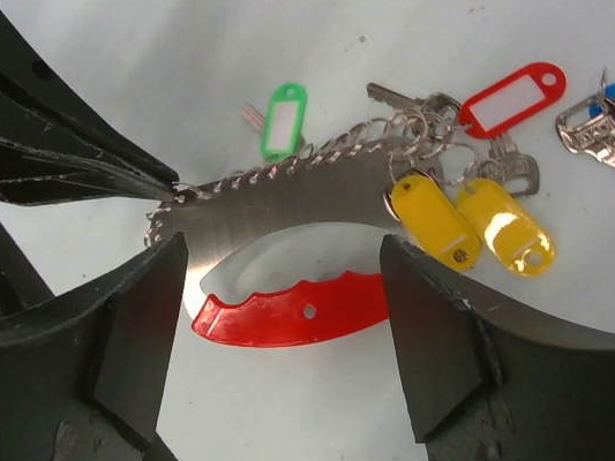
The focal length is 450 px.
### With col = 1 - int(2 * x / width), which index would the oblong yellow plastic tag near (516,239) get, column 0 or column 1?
column 0

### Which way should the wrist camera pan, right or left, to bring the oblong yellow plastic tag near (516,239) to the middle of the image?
right

